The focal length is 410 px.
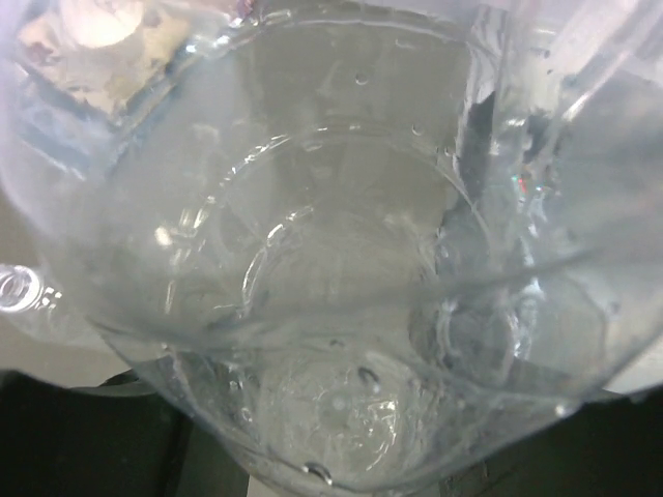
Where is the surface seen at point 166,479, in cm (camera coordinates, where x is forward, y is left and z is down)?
(6.2, 2.7, 3.6)

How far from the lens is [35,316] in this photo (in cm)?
29.3

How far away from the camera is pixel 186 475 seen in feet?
0.224

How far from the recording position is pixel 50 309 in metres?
0.298

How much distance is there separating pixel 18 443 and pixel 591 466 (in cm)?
5.6

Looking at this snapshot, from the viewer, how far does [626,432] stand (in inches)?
1.44

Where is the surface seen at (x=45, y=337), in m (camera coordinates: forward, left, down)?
(0.315, 0.229, 0.069)

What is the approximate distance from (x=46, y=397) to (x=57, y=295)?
321 mm

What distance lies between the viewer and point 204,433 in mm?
73

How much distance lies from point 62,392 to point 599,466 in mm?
55

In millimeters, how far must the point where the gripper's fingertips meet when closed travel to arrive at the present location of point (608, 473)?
113

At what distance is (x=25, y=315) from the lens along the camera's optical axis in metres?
0.287

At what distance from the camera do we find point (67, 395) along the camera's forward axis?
4.1 cm

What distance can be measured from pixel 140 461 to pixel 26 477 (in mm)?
21

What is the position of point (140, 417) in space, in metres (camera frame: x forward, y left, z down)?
(0.049, 0.024, 0.020)

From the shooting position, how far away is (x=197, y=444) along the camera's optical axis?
68 millimetres

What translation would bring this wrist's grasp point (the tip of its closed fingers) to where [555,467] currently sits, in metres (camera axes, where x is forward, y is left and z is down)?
(-0.101, -0.026, 0.007)

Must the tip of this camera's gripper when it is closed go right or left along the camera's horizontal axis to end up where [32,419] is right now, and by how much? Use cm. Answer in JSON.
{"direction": "left", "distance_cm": 2.9}

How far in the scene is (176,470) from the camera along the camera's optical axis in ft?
0.212
